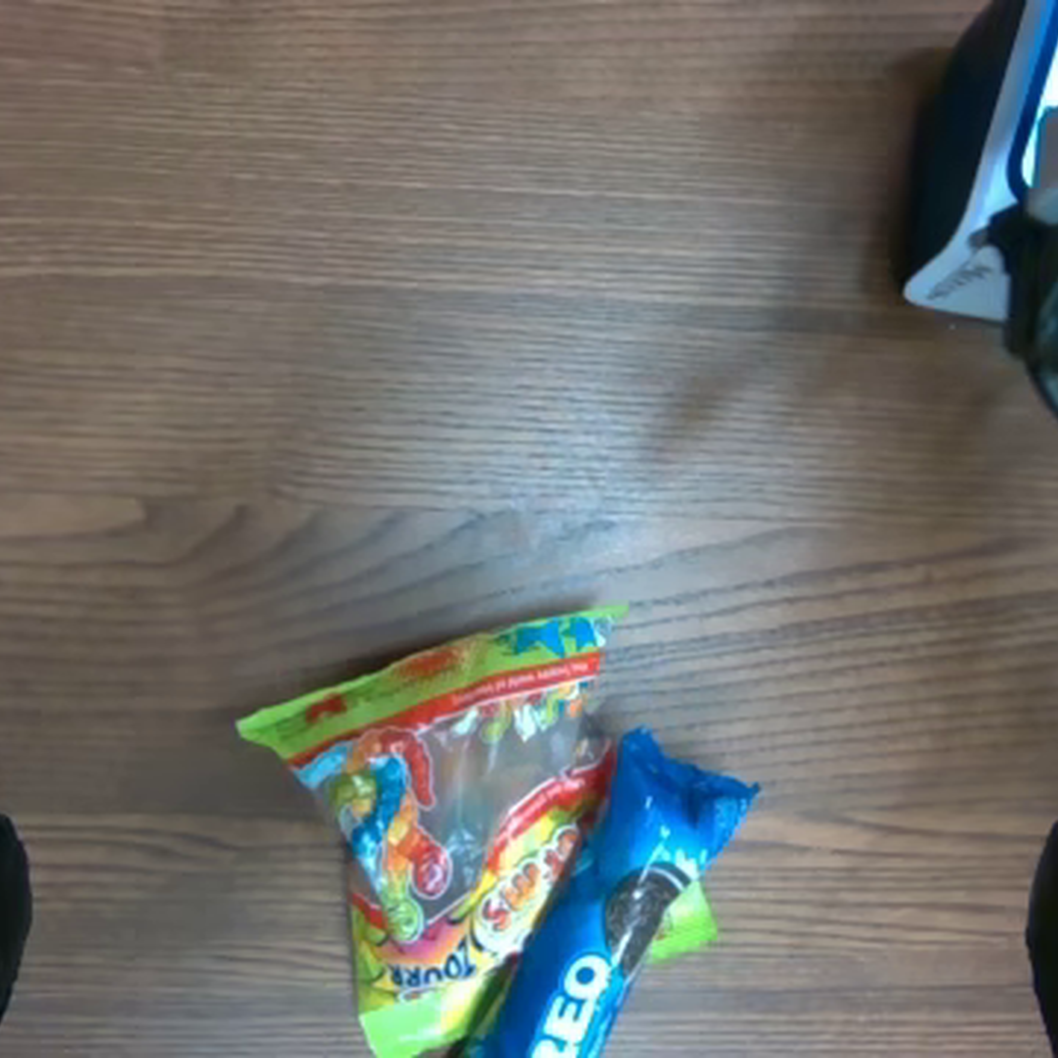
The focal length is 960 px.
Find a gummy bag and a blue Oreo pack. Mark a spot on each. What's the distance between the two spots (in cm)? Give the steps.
Gummy bag: pixel (448, 750), depth: about 32.9 cm
Blue Oreo pack: pixel (677, 806), depth: about 34.2 cm
Gap in the image plane: about 8.4 cm
Depth gap = 34.2 - 32.9 = 1.3 cm
Straight-line distance = sqrt(gap in the image plane^2 + depth gap^2) = sqrt(8.4^2 + 1.3^2) = 8.5 cm
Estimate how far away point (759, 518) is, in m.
0.402
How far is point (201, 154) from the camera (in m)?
0.382
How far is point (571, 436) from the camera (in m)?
0.394
